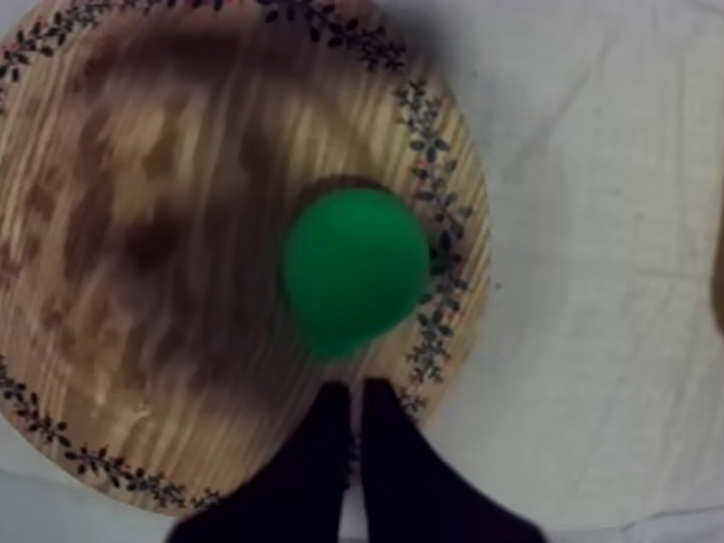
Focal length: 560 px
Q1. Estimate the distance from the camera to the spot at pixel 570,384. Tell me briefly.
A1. 0.295 m.

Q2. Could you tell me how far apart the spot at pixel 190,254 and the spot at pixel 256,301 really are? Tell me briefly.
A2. Just about 0.040 m.

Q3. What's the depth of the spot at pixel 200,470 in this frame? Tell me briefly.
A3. Approximately 0.288 m.

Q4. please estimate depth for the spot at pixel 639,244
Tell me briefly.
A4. I'd say 0.280 m.

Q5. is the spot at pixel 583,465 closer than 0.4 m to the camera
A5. yep

